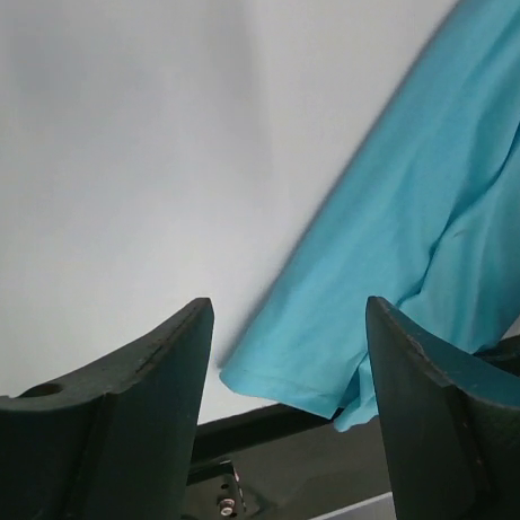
Tell me whether the turquoise cloth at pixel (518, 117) is left or right of the end effector.
A: left
B: right
B
how far is the turquoise cloth in front of gripper along the direction its pointing
A: 16.0 centimeters
B: 10.6 centimeters
C: 36.5 centimeters
D: 24.1 centimeters
A
